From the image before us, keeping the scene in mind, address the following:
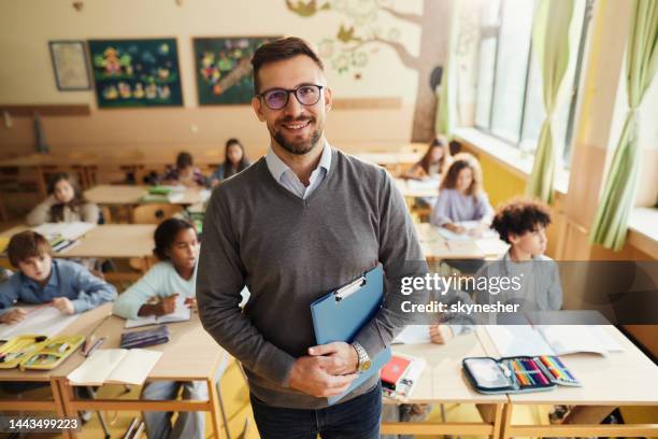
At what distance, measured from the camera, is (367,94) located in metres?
6.87

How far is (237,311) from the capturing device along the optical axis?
1.18 metres

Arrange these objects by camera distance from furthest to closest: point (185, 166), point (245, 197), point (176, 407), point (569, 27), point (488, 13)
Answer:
point (488, 13) > point (185, 166) > point (569, 27) > point (176, 407) > point (245, 197)

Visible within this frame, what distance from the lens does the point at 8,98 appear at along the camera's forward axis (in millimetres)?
6746

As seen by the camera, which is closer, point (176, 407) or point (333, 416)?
point (333, 416)

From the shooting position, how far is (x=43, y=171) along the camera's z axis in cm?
657

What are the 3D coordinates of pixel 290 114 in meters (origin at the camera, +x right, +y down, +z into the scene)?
(-0.09, -0.25, 1.04)

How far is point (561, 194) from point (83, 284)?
3.48m

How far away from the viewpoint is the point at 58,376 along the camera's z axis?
183 cm

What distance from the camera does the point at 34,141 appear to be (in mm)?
6930

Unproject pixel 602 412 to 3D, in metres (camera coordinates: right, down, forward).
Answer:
(1.17, 0.82, 1.89)

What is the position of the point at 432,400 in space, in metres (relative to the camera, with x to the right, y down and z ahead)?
(0.39, 0.68, 1.66)

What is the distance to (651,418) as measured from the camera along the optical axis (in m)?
2.20

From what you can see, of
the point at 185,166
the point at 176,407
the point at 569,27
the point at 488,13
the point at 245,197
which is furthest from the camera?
the point at 488,13

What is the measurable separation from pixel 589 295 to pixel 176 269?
9.22ft

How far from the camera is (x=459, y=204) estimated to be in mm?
3748

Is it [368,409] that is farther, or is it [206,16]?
[206,16]

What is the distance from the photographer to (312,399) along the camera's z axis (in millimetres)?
1214

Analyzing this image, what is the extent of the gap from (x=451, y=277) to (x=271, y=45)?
170 cm

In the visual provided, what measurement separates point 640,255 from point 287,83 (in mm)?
2726

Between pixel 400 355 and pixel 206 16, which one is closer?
pixel 400 355

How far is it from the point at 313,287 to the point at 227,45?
20.4 feet

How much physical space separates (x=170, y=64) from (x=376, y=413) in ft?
21.3
